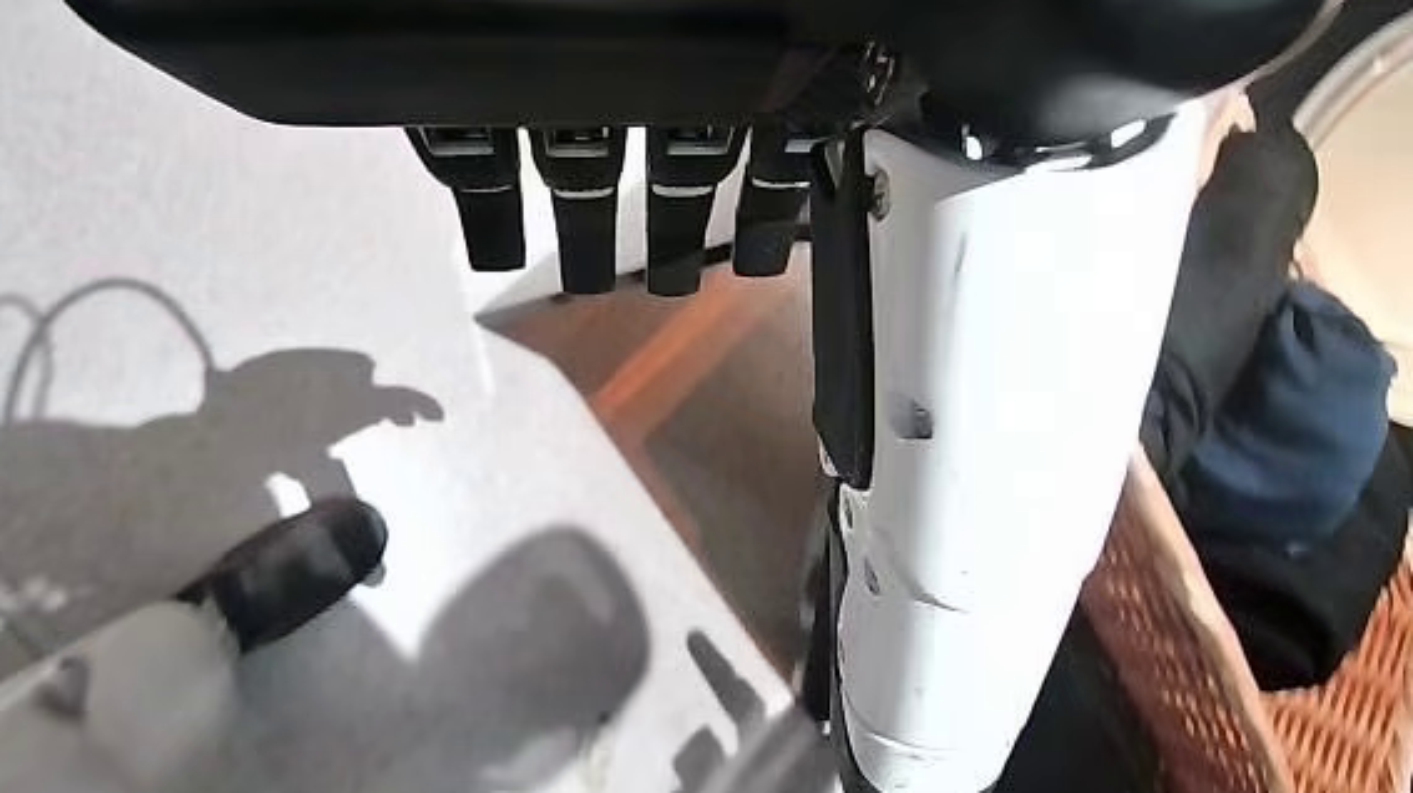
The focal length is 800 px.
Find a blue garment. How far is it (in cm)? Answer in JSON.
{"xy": [1289, 452], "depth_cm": 35.7}
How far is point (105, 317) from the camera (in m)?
0.50
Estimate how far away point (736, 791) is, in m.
0.62
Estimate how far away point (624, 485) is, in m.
0.63
